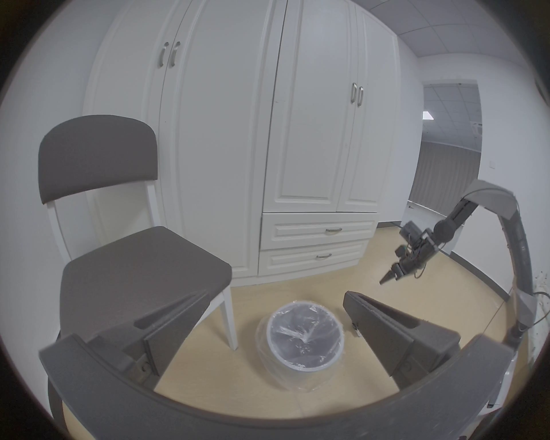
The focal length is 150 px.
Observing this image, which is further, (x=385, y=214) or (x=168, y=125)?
(x=385, y=214)

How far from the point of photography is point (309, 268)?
0.886 metres

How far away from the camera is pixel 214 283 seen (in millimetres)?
265

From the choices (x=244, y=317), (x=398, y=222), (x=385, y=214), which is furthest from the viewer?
(x=398, y=222)

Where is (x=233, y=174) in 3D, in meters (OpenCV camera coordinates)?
(-0.154, -0.175, 0.531)

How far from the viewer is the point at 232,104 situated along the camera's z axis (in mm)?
424

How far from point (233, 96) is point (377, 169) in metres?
0.817

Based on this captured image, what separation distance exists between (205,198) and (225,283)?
1.214 feet

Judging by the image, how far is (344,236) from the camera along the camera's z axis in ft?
2.718

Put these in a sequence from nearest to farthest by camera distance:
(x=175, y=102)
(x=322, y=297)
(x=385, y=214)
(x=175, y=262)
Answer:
(x=175, y=262), (x=175, y=102), (x=322, y=297), (x=385, y=214)

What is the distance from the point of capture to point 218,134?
1.500 ft

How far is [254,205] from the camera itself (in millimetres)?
608

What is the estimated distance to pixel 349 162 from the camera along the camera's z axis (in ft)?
2.162

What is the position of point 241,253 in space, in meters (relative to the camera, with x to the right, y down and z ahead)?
(-0.155, 0.152, 0.686)

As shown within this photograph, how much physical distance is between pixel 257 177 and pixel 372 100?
2.392 feet

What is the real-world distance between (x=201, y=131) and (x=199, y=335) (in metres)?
0.796

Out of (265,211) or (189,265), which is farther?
(265,211)

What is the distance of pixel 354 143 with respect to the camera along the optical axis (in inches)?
24.47

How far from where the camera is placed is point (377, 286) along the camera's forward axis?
84.7 cm

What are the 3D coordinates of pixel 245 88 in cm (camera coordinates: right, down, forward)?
(-10.3, -46.5, 41.0)

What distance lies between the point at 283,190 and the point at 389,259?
1256mm

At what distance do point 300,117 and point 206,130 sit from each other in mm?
359
